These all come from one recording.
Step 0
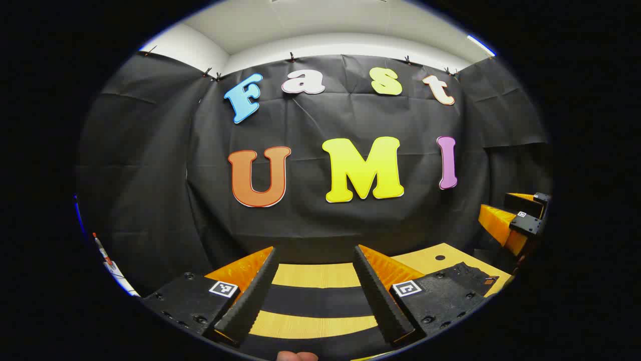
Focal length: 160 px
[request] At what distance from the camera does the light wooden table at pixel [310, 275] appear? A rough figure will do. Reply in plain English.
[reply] Looks like 582 millimetres.
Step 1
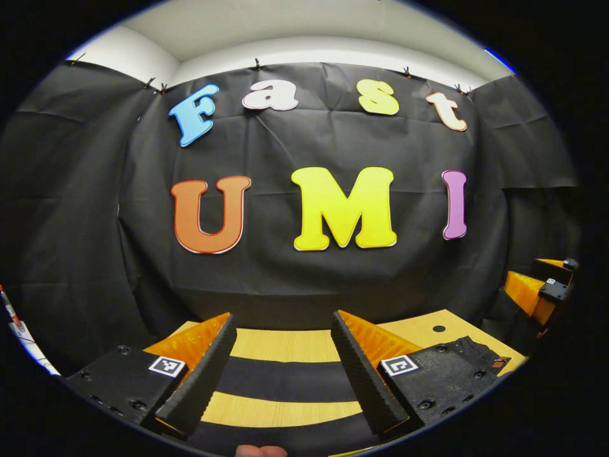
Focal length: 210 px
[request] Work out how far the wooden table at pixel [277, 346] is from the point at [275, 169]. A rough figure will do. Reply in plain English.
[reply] It comes to 667 millimetres.
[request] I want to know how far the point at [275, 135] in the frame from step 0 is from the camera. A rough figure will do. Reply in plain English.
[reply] The depth is 684 millimetres.
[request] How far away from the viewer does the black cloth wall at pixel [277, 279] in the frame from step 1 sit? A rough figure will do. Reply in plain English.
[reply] Around 631 millimetres.
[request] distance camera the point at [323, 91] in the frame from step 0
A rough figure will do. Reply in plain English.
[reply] Approximately 696 millimetres.
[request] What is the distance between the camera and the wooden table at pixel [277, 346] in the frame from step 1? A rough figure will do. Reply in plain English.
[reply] 550 millimetres.
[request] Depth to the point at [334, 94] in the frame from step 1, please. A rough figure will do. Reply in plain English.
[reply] 681 millimetres or so.
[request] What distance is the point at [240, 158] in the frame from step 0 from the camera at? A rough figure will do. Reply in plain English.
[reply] The point at [240, 158] in the frame from step 0 sits about 678 millimetres away.
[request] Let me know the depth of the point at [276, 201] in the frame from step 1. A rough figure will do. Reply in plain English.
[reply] Around 645 millimetres.
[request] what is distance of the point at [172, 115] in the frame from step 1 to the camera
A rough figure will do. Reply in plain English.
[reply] I'd say 636 millimetres.
